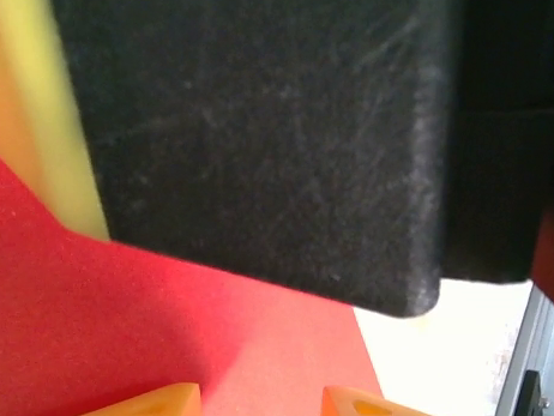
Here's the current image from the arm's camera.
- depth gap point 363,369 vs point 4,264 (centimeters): 10
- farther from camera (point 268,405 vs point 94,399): point 268,405
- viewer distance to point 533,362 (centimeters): 45
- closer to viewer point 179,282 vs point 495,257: point 495,257
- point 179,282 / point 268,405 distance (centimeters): 5
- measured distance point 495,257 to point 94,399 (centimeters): 7
